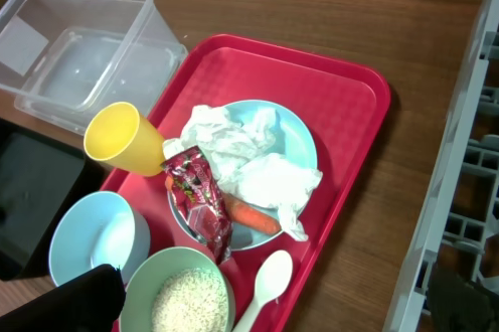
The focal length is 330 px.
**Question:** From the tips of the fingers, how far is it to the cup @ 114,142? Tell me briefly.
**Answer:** Estimated at 0.38 meters.

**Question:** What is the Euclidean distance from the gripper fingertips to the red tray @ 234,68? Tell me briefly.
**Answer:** Approximately 0.41 meters.

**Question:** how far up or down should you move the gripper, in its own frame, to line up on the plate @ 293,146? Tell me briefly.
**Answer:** You'd move 0.07 meters down.

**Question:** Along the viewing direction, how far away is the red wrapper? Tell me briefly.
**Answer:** Around 0.36 meters.

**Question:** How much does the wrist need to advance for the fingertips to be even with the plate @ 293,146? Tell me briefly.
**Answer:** Around 0.28 meters forward.

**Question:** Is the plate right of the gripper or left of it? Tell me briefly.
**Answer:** Right, judging by the image.

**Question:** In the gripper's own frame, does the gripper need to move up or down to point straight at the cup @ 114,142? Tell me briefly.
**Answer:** Go down.

